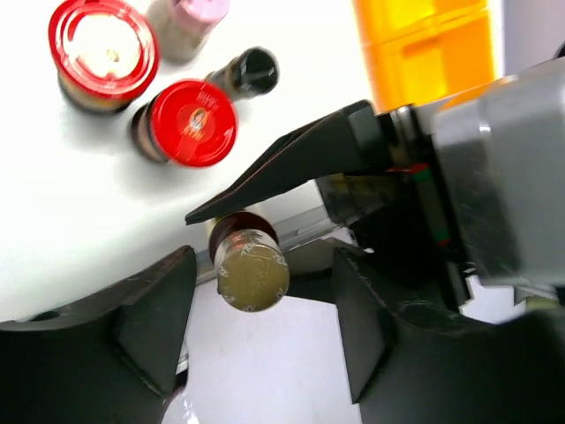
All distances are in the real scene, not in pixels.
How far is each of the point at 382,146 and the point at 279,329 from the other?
412 millimetres

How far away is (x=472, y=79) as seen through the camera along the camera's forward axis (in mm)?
544

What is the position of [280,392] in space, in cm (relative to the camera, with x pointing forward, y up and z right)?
(50.3, -25.9, 0.6)

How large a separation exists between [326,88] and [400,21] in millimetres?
170

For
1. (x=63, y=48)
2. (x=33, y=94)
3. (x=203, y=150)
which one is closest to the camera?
(x=63, y=48)

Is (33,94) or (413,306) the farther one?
(33,94)

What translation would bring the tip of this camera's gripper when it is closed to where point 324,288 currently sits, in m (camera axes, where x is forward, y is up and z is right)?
(0.015, -0.018, 0.028)

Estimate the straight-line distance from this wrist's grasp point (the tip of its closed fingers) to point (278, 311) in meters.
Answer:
0.350

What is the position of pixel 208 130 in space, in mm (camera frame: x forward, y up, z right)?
(263, 65, -51)

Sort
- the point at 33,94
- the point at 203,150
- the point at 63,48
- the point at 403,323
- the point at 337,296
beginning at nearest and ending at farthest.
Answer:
the point at 403,323 → the point at 337,296 → the point at 63,48 → the point at 203,150 → the point at 33,94

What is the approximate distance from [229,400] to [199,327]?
12.2cm

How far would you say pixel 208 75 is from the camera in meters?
0.383

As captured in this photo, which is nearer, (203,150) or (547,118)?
(547,118)

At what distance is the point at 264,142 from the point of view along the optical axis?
1.428 ft

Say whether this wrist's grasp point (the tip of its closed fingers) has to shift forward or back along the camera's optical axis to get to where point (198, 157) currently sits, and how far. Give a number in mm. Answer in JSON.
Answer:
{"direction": "forward", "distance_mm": 112}

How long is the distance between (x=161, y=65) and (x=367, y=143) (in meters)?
0.320

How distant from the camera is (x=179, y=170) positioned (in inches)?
15.31

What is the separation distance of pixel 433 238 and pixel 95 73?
0.220 meters

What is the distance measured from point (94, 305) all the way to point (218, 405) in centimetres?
43.9

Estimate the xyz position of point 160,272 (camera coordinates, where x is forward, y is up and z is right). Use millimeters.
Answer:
(109, -18, -36)

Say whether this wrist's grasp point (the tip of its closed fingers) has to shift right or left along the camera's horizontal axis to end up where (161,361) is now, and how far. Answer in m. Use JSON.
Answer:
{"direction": "left", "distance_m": 0.030}

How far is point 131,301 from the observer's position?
0.085 metres

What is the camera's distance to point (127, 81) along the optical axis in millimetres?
230

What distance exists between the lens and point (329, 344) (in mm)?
536

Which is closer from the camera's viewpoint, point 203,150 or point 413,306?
point 413,306

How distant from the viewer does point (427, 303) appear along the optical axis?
3.39 inches

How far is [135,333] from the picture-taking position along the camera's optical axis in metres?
0.087
